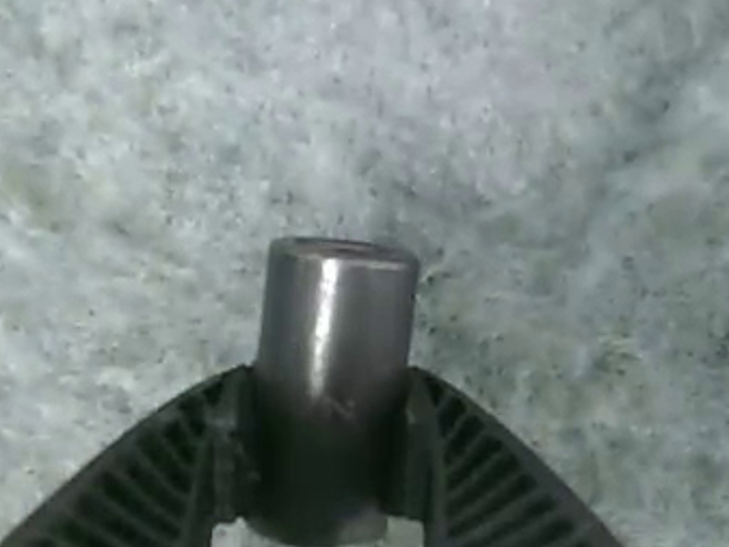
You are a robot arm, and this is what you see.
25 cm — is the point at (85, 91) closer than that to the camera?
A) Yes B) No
A) Yes

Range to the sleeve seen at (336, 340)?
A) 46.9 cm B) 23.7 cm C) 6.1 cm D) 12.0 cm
D) 12.0 cm

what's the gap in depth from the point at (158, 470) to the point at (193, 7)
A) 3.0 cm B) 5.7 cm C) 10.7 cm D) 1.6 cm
A) 3.0 cm

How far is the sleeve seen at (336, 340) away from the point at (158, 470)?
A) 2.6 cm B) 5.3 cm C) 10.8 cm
A) 2.6 cm

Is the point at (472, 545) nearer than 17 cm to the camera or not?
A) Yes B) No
A) Yes

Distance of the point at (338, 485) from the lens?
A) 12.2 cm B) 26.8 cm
A) 12.2 cm

